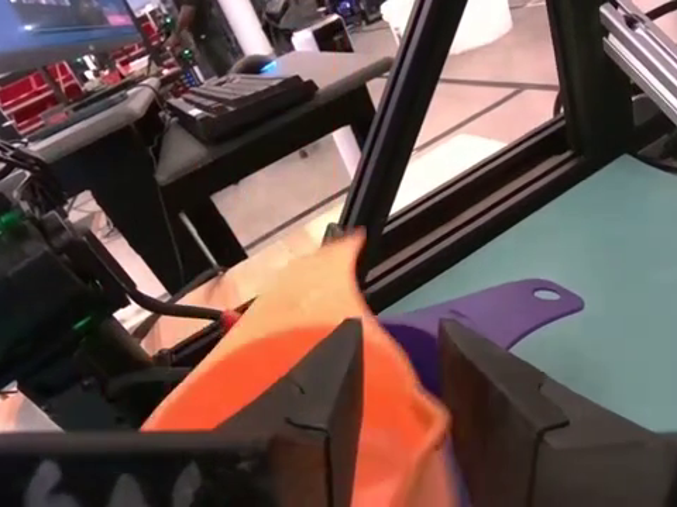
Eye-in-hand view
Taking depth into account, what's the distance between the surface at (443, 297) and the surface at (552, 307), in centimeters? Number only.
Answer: 9.1
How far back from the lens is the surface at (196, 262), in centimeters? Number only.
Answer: 64.8
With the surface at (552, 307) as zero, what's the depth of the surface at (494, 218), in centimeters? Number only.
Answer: 11.7
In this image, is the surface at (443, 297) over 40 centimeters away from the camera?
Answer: no
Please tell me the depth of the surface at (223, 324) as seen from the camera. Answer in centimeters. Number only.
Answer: 29.0
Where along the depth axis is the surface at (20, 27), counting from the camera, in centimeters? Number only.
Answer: 53.5
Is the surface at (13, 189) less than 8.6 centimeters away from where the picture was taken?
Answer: no
